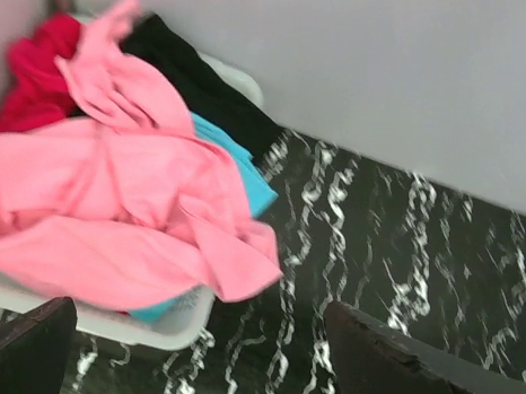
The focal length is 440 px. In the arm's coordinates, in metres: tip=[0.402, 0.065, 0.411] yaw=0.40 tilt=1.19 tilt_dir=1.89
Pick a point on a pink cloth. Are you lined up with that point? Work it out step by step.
Pink cloth: pixel (117, 211)
Spot straight below the gripper: (136, 368)
Offset right in the image: about -0.033 m
Offset up in the image: about 0.144 m
Image right, in the arm's axes = (cos(yaw), sin(yaw)) = (cos(0.40), sin(0.40)) = (0.921, 0.389)
Image up, in the arm's axes = (-sin(yaw), cos(yaw)) = (-0.389, 0.921)
Move = offset right * image right + offset up * image up = -0.033 * (0.921, 0.389) + 0.144 * (-0.389, 0.921) = (-0.086, 0.120) m
Goal = tip + move = (0.402, 0.065) + (-0.086, 0.120) = (0.316, 0.185) m
Length of the move = sqrt((-0.086)^2 + 0.120^2) = 0.148 m
Lined up (within 0.02 m)? 0.148 >= 0.02, so no
